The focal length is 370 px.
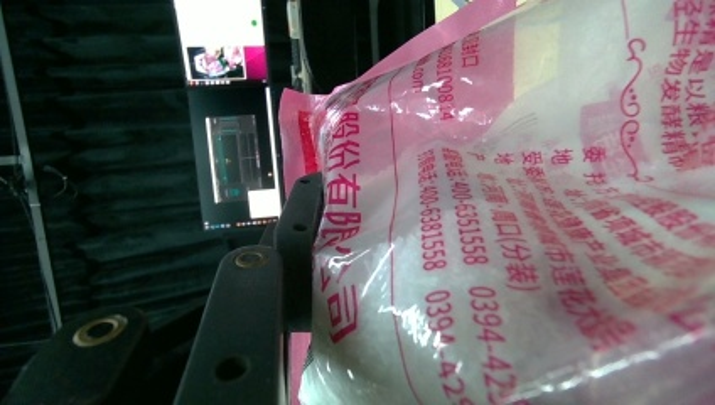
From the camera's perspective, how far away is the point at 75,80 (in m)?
2.24

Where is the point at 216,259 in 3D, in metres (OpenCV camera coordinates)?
(-0.969, 0.385, 2.510)

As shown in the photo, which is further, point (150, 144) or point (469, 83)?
point (150, 144)

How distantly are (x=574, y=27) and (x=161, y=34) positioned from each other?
268.0 cm

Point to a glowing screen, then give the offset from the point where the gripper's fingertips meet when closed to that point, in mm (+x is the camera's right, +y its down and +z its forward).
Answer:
(221, 43), offset (-740, -861, 1844)

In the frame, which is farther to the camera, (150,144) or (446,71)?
(150,144)

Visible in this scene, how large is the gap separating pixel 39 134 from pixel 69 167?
0.854 feet

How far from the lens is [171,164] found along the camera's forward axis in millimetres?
2376

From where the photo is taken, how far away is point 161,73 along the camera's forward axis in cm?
228.0

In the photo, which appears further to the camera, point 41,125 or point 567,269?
point 41,125

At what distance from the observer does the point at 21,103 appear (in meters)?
2.23

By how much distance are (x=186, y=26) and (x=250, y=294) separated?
89.32 inches

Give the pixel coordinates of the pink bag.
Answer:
[521, 210]

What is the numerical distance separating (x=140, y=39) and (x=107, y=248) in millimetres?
1366

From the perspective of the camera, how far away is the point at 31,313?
7.997 ft

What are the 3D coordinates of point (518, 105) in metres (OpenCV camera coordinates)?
(0.050, -0.030, 0.114)

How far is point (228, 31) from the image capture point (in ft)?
6.40

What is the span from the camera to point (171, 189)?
2.40 m

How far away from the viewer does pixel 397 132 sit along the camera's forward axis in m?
0.12
